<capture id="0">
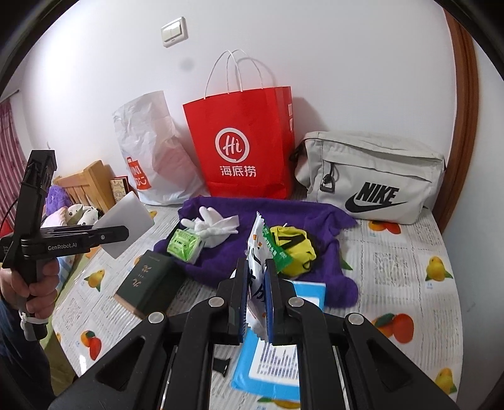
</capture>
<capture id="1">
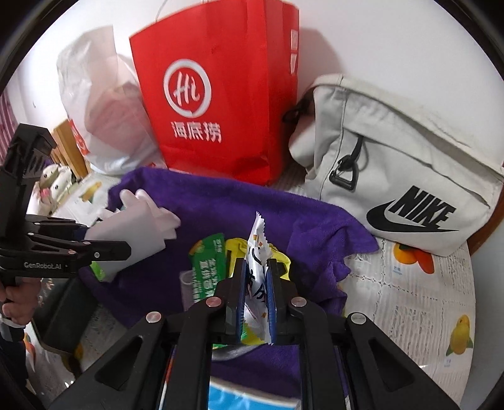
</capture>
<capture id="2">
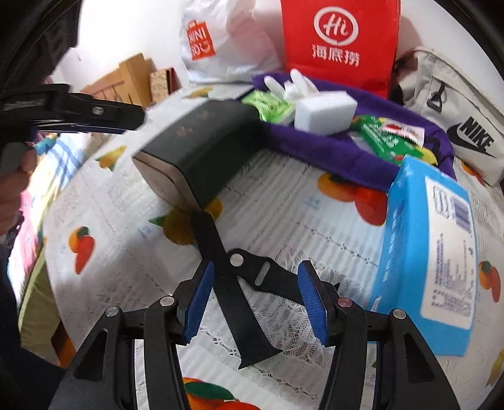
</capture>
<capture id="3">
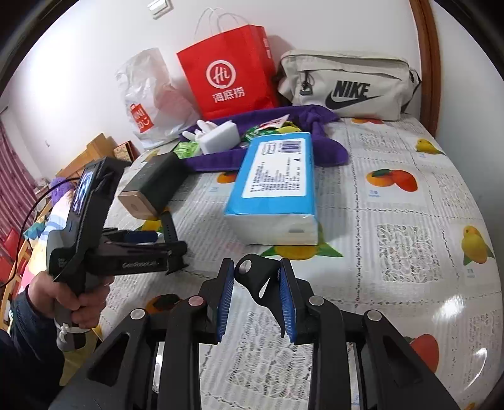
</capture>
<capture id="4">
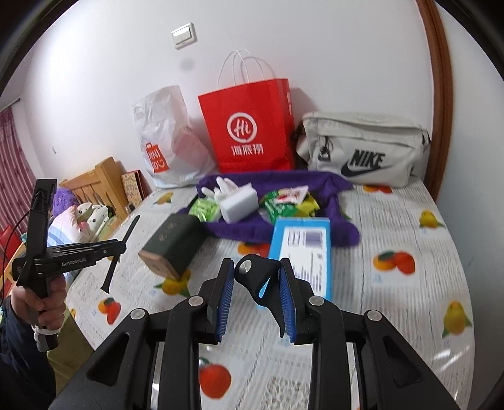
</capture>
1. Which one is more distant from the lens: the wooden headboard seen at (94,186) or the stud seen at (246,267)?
The wooden headboard
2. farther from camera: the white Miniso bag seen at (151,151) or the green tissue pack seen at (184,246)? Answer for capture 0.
The white Miniso bag
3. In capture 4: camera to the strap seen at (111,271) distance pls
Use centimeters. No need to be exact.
Roughly 21 centimeters
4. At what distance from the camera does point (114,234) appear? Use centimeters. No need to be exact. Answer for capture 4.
Roughly 49 centimeters
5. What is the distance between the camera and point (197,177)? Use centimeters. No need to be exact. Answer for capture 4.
Roughly 58 centimeters
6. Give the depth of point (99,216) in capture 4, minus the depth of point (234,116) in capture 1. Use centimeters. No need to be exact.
80 centimeters
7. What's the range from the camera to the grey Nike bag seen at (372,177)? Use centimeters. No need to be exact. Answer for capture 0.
Roughly 33 centimeters
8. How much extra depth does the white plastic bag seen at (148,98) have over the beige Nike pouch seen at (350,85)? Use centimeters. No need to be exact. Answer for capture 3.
Roughly 9 centimeters
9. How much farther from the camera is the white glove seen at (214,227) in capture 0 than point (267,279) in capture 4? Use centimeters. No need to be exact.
27 centimeters
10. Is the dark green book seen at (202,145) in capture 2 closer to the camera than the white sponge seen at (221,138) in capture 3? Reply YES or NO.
YES
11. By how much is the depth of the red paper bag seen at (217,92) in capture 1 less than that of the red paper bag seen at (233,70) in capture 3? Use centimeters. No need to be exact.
20 centimeters
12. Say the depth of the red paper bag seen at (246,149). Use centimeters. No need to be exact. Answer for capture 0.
Roughly 41 centimeters
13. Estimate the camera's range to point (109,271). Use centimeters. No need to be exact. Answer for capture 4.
Roughly 21 centimeters
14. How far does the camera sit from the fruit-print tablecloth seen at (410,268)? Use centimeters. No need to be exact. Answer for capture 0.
Roughly 27 centimeters
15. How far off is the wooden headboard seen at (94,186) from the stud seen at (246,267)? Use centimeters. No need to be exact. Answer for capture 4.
Roughly 141 centimeters
